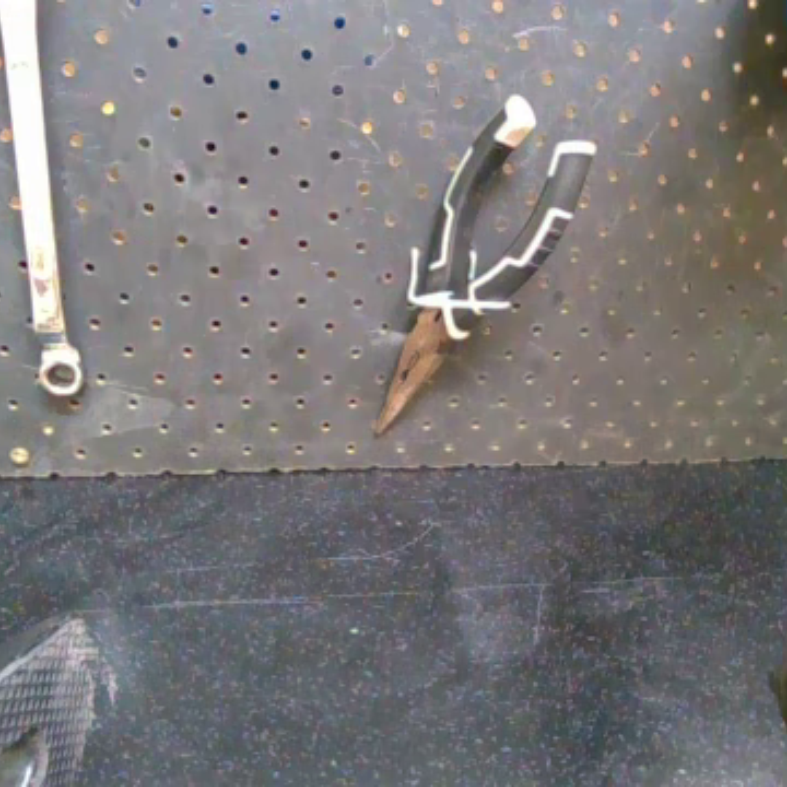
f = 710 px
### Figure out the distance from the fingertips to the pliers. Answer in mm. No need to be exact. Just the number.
229

